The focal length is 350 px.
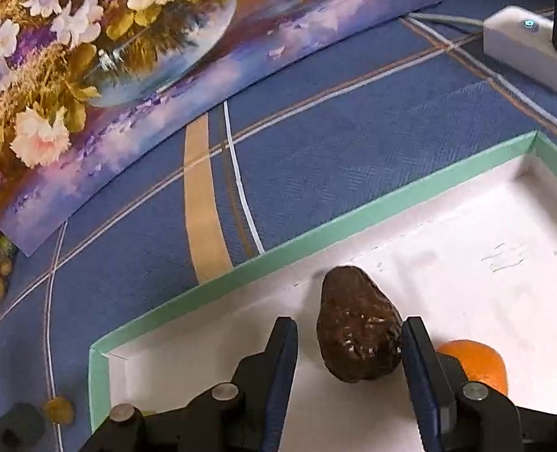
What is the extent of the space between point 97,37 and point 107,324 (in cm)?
25.0

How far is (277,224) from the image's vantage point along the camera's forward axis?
20.5cm

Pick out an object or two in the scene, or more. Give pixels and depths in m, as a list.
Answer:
- dark avocado (359,330): 0.125 m
- flower painting (122,20): 0.254 m

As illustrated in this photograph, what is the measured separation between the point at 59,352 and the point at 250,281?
0.22m

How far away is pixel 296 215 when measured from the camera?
20.3cm

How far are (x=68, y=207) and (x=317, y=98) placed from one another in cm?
30.7

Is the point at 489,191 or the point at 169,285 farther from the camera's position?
the point at 169,285

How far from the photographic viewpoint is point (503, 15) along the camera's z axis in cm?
19.2

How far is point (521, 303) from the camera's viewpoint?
0.12 metres

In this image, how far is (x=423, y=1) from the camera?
0.28 metres

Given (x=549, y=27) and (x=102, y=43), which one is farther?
(x=102, y=43)

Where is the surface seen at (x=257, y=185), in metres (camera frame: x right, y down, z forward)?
(-0.014, -0.027, 0.229)

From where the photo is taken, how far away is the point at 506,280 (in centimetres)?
13.3

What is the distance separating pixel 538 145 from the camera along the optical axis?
0.13 meters

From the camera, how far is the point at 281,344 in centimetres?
9.9

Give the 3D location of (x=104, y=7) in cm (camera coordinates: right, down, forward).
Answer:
(-17.0, -19.5, 24.2)

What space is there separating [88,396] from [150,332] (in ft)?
0.33

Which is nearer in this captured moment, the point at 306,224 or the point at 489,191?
the point at 489,191
